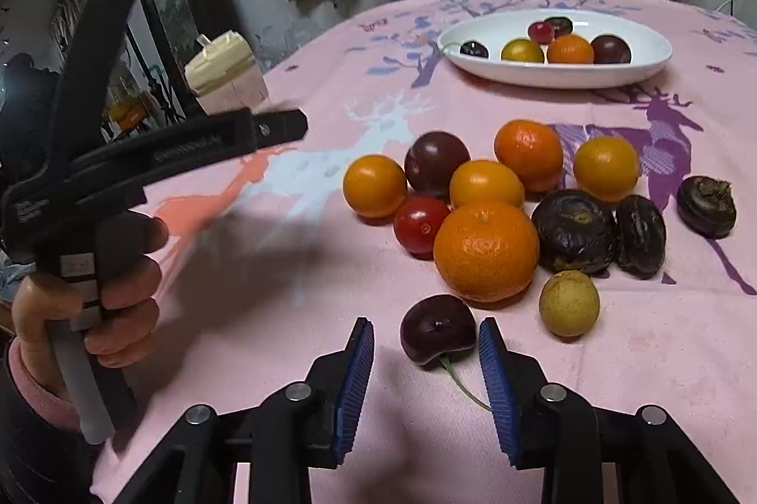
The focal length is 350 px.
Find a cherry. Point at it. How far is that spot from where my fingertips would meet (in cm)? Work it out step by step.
Where the fingertips would meet: pixel (430, 335), depth: about 12.9 cm
Cherry: pixel (438, 330), depth: about 12.5 cm
Forward = object depth - fingertip depth = 12.5 - 12.9 = -0.4 cm
Right of the fingertips: about 0.3 cm
Down from the fingertips: about -0.4 cm
Straight-line distance = sqrt(forward^2 + right^2 + down^2) = sqrt((-0.4)^2 + 0.3^2 + (-0.4)^2) = 0.6 cm
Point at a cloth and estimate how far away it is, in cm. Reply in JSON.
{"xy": [677, 363], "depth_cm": 10.6}
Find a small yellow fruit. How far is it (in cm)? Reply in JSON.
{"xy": [569, 303], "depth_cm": 11.9}
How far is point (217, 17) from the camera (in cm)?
111.9
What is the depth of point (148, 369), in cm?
15.8
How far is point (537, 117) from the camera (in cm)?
24.2
